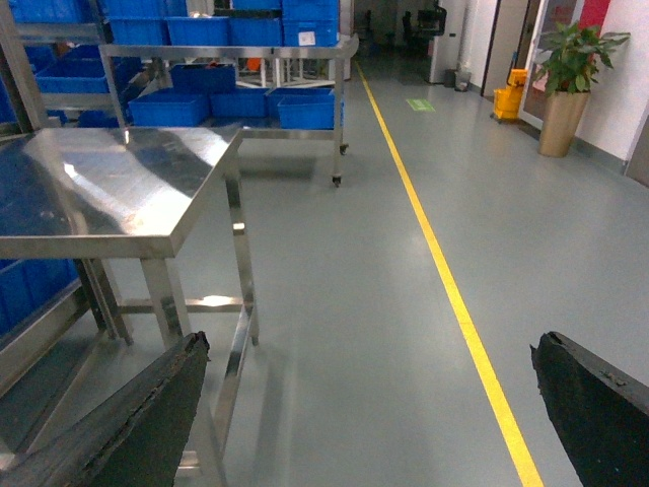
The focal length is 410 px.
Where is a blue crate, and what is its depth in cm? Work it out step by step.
Position in the image: (184, 36)
Opposite edges: (169, 31), (227, 31)
Span in the image = 227 - 169 = 58 px
Actual span ~ 34.8 cm
Depth = focal length * actual span / span in the image = 410 * 34.8 / 58 = 246.0 cm
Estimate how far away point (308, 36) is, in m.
2.556
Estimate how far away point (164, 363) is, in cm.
8.6
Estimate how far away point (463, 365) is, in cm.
142.8
